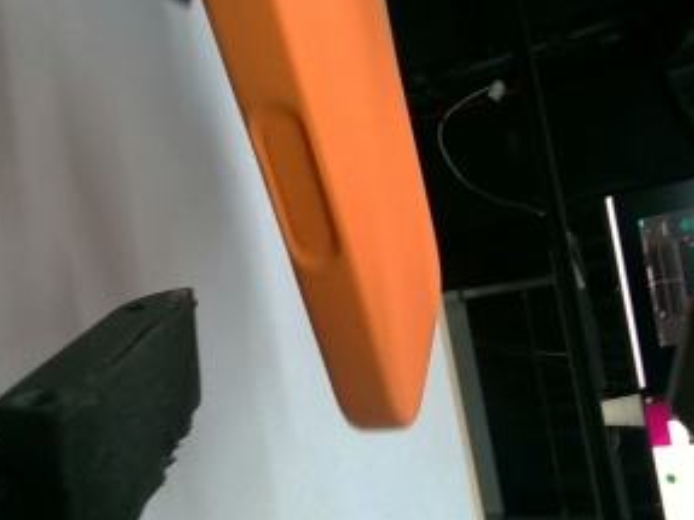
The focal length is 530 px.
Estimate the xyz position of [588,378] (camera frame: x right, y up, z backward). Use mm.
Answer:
(478, -234, -1004)

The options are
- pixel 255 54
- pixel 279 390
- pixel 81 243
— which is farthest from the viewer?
pixel 279 390

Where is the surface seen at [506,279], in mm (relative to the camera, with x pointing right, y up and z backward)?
(489, -59, -1581)

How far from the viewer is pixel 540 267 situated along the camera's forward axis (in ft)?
5.051

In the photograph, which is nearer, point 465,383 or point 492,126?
point 492,126

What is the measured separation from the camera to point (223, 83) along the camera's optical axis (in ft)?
0.747

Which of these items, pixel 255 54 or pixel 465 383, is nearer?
pixel 255 54

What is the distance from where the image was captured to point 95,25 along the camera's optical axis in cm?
17.2

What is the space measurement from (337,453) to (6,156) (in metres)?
0.181

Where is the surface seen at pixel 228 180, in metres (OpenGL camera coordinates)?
(-0.048, 0.032, -0.217)

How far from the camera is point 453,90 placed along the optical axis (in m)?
1.560

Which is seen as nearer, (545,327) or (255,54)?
(255,54)

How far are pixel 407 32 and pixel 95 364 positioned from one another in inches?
55.88

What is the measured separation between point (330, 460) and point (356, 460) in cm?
2.6

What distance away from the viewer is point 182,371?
0.087 m

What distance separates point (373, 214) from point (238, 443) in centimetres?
12.9

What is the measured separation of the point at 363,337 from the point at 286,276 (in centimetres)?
15.4

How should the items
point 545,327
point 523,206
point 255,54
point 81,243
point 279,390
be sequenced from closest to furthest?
point 255,54, point 81,243, point 279,390, point 523,206, point 545,327

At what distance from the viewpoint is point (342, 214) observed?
84mm

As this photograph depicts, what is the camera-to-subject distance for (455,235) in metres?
1.573

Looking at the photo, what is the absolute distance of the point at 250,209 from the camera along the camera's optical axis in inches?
8.93

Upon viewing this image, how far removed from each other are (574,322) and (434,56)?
746 millimetres

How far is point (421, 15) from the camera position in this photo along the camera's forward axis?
1.322m
